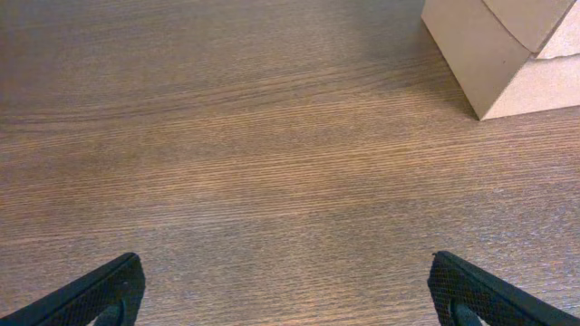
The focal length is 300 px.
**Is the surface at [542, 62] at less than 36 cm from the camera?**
yes

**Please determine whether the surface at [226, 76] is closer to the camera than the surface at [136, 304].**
no

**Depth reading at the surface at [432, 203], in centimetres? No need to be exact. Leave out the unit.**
20

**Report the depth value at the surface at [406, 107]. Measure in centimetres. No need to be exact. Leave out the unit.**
24

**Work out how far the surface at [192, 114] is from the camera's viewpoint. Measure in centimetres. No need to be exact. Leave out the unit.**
26

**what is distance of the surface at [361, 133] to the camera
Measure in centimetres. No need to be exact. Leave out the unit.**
23

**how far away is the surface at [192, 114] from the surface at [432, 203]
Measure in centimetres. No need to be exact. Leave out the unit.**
20

